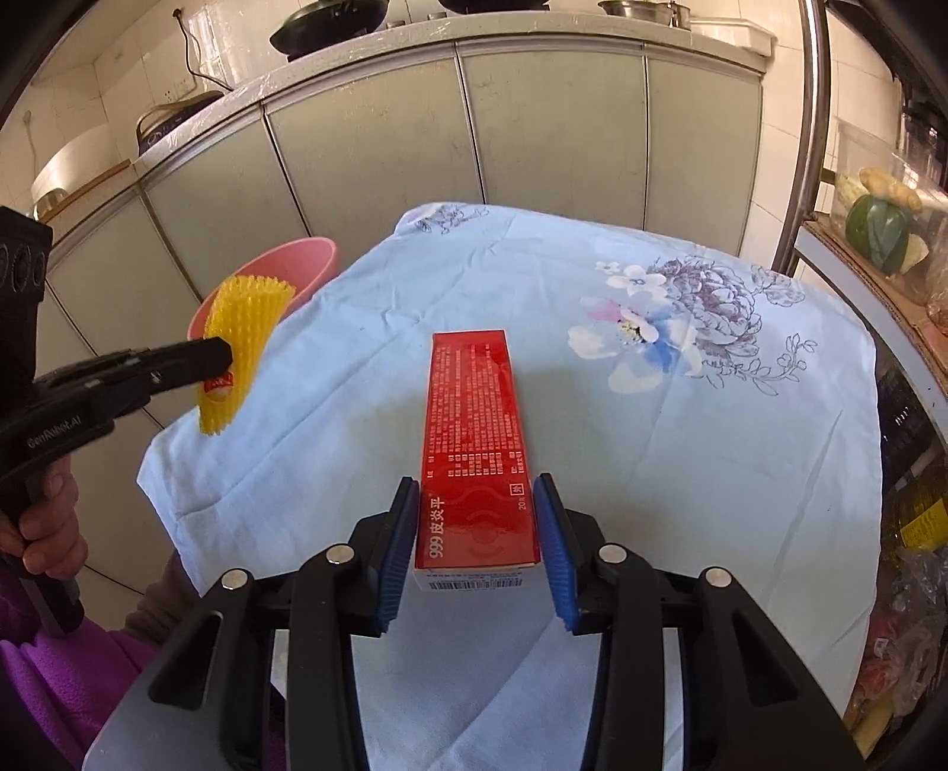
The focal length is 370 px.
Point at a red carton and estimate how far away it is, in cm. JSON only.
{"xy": [475, 528], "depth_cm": 11.3}
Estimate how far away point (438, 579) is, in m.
0.110
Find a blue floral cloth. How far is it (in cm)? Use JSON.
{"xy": [696, 394], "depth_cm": 20.3}
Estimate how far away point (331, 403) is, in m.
0.245
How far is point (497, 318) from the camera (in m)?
0.275
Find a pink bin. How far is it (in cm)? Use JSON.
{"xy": [304, 263], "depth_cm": 46.0}
